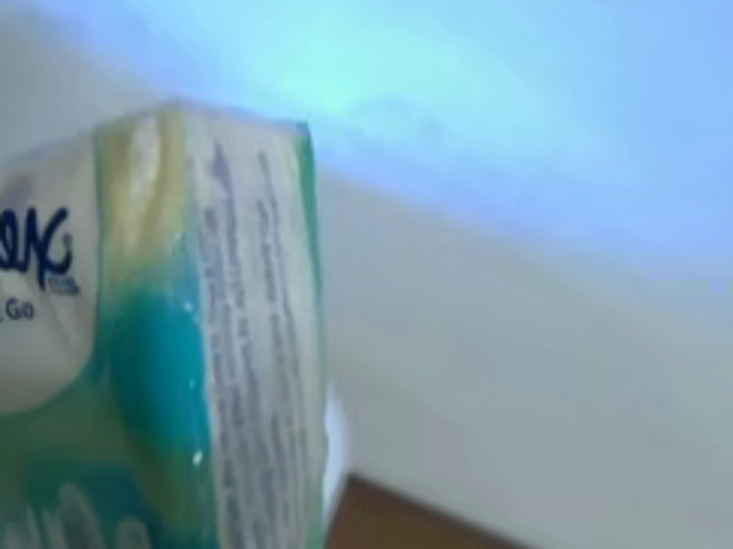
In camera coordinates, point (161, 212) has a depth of 7.9 cm.
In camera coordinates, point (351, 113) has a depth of 21.9 cm.
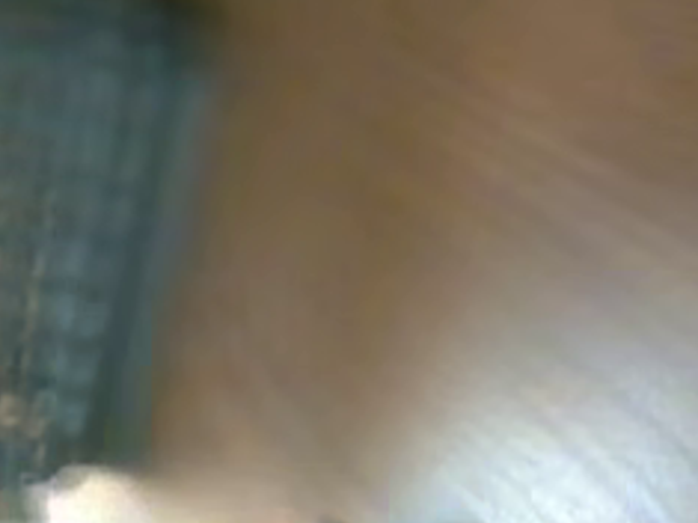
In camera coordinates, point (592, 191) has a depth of 27.3 cm.
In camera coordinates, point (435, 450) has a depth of 32.7 cm.
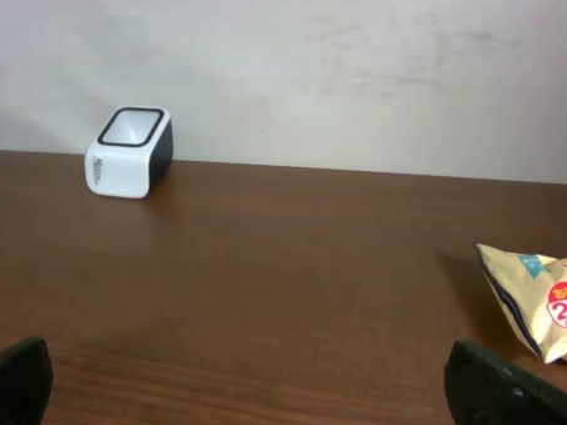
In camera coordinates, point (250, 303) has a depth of 36.4 cm.
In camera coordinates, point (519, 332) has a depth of 31.7 cm.
